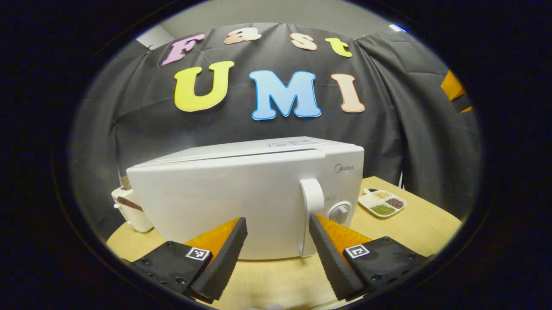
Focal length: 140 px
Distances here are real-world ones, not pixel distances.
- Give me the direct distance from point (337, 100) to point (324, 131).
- 24.3 cm
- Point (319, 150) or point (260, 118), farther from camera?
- Point (260, 118)
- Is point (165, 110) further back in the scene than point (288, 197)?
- Yes
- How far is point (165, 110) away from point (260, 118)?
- 52.2 cm
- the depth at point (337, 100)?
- 67.7 cm
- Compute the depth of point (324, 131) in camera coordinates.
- 68.2 cm
